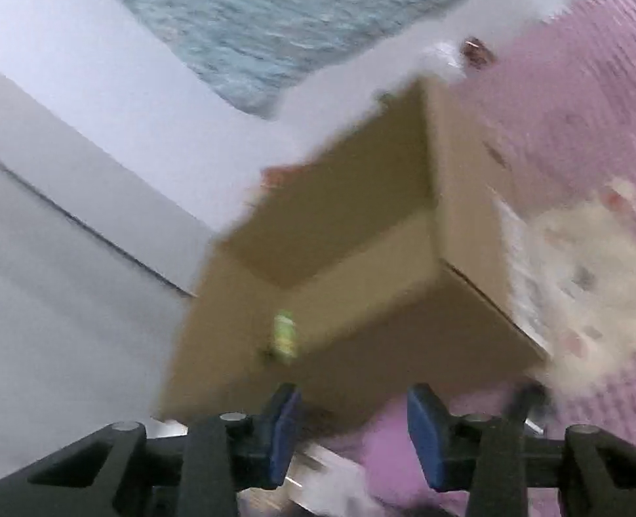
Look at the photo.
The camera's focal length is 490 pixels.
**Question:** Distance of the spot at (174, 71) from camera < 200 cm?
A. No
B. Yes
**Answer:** B. Yes

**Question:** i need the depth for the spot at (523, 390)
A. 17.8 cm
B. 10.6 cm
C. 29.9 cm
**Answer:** C. 29.9 cm

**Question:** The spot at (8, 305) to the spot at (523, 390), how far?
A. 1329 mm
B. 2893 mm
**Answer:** A. 1329 mm

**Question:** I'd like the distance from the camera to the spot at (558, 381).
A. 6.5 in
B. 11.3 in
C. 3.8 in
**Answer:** B. 11.3 in

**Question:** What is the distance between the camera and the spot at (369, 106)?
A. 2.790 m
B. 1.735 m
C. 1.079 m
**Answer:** B. 1.735 m

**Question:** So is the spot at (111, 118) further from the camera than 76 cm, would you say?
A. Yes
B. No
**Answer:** A. Yes

